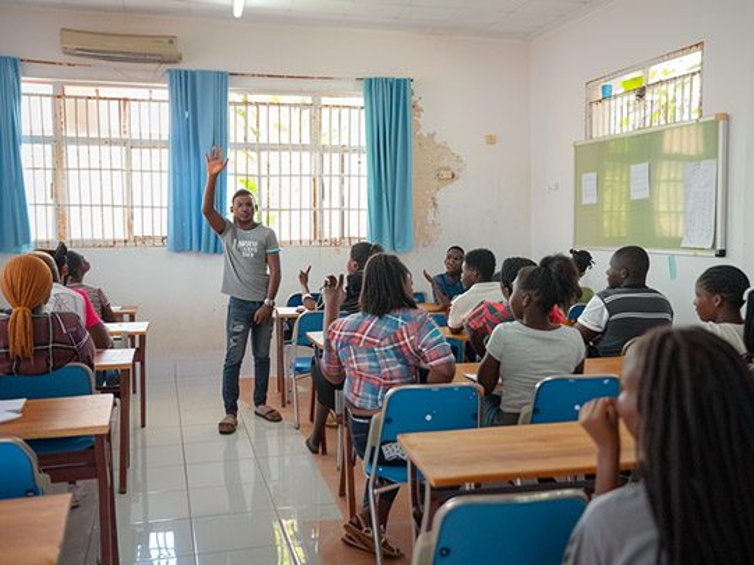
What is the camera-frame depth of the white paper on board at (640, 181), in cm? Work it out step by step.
Edge pixels: (639, 163), (640, 200)
Real size across the line of sight ≈ 31.0 cm
Size in the image = sqrt((640 - 639)^2 + (200 - 163)^2) = 37 px
Focal length ≈ 730 px
Distance = focal length * real size / size in the image = 730 * 31.0 / 37 = 611.6 cm
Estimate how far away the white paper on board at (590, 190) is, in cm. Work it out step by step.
Edge pixels: (589, 172), (589, 204)
Real size across the line of sight ≈ 30.6 cm
Size in the image = 204 - 172 = 32 px
Distance = focal length * real size / size in the image = 730 * 30.6 / 32 = 698.1 cm
